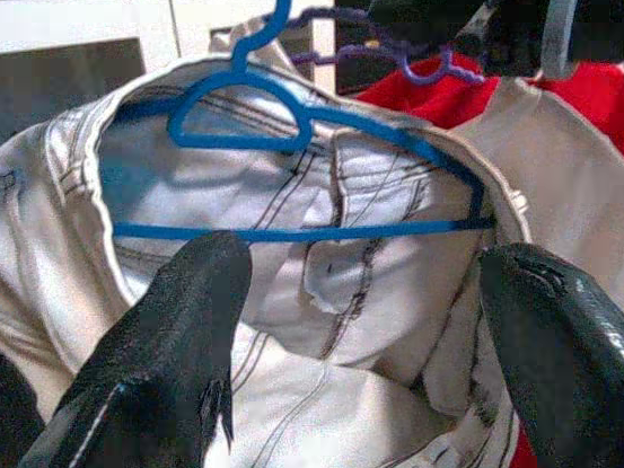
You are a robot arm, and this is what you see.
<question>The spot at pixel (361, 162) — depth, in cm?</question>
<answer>About 25 cm.</answer>
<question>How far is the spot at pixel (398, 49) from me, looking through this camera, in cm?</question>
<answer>About 25 cm.</answer>
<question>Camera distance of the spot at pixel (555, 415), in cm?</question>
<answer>About 7 cm.</answer>
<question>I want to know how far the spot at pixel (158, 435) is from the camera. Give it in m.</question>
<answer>About 0.06 m.</answer>
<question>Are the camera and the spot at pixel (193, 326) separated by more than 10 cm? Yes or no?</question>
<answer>No.</answer>
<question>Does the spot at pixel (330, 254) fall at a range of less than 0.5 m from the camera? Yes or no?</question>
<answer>Yes.</answer>
